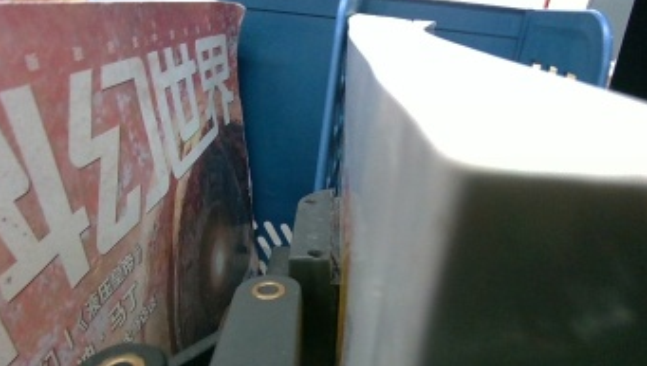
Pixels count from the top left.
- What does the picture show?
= A close-up from a gripper camera shows a reddish magazine with large Chinese lettering on the left, a bright white object with a dark side on the right, dark gripper parts between them, and blue plastic behind.
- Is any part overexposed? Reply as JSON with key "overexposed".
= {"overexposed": true}
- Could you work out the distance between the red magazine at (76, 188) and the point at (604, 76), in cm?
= 14.7
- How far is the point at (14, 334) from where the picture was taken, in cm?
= 7.0
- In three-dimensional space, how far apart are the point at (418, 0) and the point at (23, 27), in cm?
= 17.4
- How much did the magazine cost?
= Can't tell from the photo.
